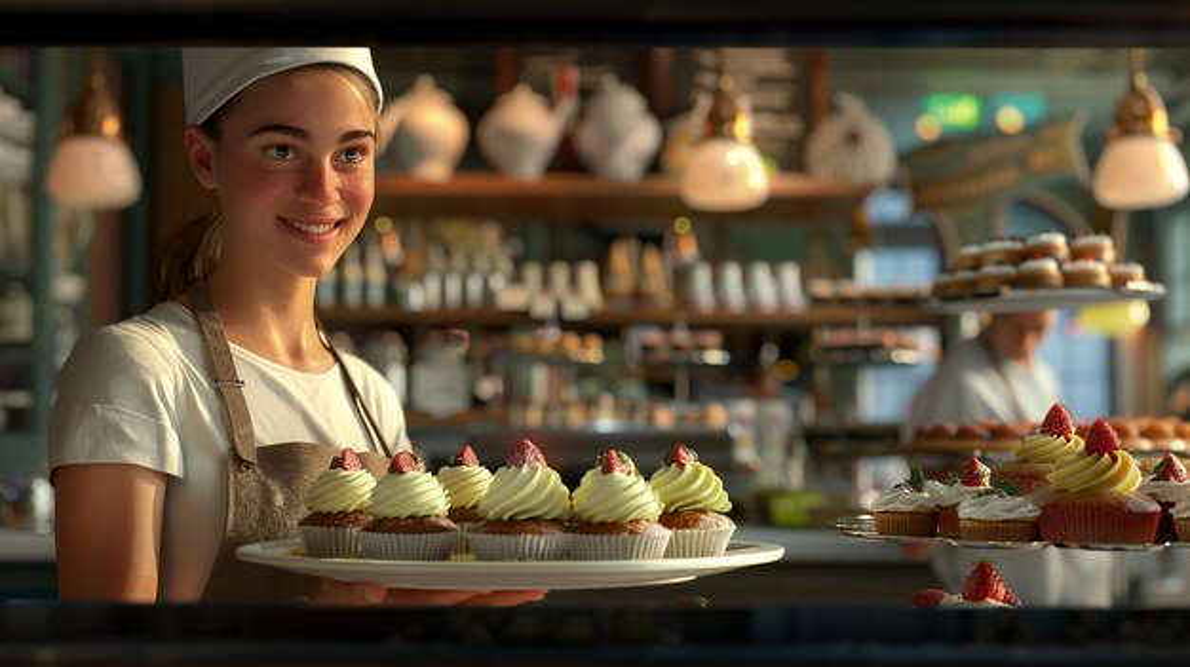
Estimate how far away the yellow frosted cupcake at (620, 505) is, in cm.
159.2
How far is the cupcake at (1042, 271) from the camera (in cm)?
355.7
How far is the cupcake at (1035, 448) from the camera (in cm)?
208.4
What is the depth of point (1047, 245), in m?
3.838
